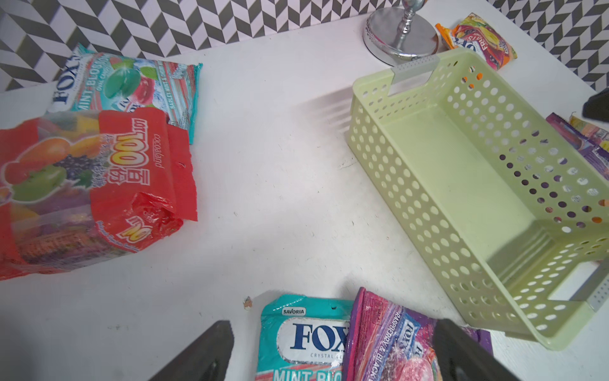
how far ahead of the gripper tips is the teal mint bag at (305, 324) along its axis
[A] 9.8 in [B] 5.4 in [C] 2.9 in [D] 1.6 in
[C]
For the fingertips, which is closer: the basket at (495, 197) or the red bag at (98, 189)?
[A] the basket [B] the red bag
[B]
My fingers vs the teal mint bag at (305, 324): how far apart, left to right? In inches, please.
Left 0.6 in.
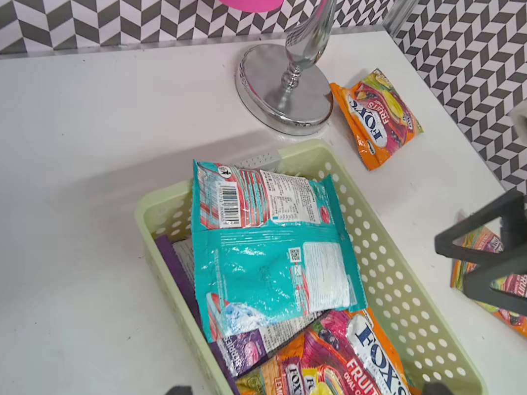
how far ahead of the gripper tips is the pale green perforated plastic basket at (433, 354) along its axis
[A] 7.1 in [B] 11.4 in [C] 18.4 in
[A]
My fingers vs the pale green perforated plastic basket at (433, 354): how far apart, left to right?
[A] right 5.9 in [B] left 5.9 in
[A]
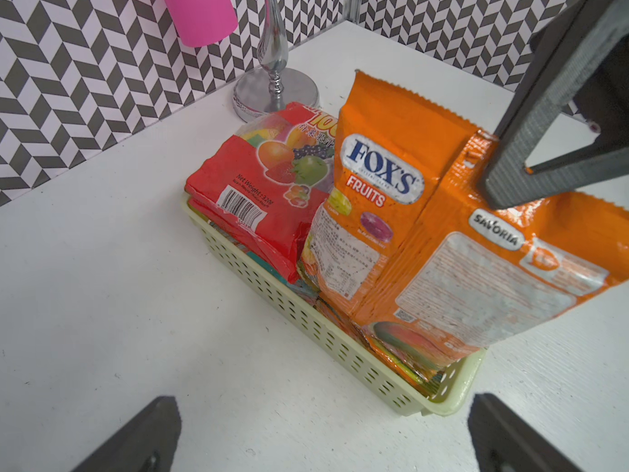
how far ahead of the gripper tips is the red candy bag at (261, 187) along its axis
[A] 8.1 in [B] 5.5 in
[A]
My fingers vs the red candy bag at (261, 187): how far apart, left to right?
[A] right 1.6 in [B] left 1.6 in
[B]
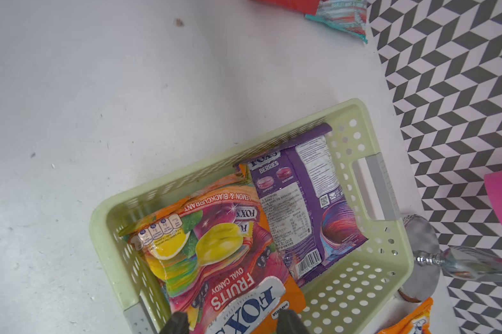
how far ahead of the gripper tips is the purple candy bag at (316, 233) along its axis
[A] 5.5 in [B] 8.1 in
[A]
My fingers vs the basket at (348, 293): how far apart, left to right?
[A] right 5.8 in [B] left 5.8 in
[A]
